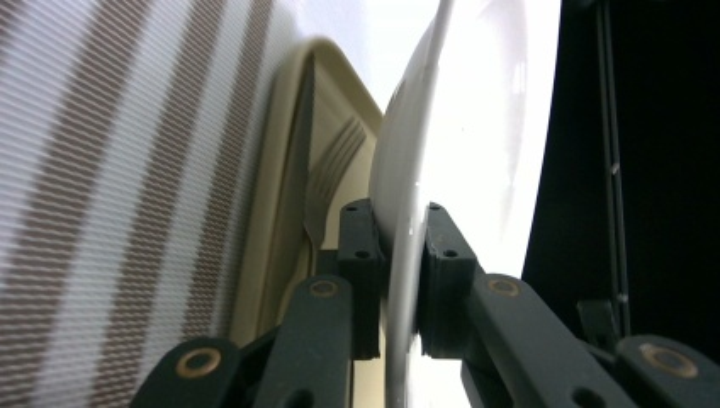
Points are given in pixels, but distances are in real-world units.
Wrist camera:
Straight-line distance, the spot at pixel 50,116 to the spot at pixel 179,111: 0.035 meters.
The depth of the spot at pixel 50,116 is 0.079 meters.
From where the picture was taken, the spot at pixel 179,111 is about 0.110 meters away.
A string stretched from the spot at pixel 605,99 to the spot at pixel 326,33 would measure 1.224 meters.
